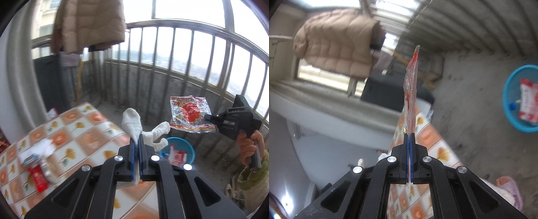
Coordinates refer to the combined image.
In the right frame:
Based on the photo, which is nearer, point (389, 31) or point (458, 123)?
point (458, 123)

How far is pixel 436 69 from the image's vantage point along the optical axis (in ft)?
4.020

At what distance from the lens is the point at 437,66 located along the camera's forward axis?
1237mm

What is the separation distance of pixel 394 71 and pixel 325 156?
2.439 metres

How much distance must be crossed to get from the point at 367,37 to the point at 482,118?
87.2cm

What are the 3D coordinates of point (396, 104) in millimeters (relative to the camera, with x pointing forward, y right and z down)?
(1111, -75, -46)

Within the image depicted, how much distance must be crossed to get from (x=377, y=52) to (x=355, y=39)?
34.8 centimetres

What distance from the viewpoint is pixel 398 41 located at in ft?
4.611

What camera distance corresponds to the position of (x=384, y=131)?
1118 mm

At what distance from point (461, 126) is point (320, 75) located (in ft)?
7.783

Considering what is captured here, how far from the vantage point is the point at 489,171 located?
419 mm

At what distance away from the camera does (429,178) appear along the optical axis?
0.214ft

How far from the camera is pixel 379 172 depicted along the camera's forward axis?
0.211ft

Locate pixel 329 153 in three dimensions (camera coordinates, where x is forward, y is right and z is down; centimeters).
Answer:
(203.4, -173.1, 101.1)

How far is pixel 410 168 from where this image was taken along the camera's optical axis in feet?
0.246

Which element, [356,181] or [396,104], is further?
[396,104]

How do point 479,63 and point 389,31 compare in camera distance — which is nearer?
point 479,63
